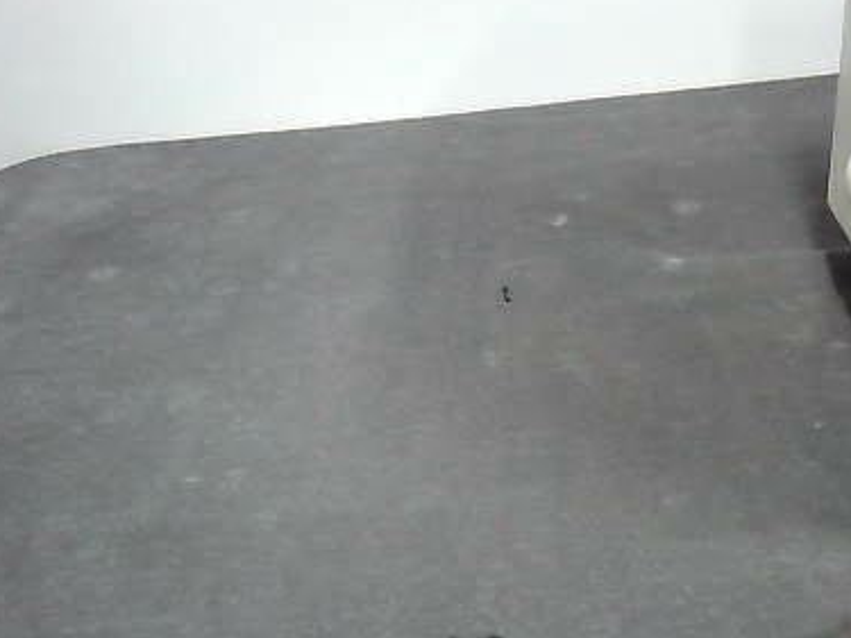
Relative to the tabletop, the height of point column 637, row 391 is 0.0 cm.
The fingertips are 11.2 cm off the tabletop.
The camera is 20.8 cm above the tabletop.
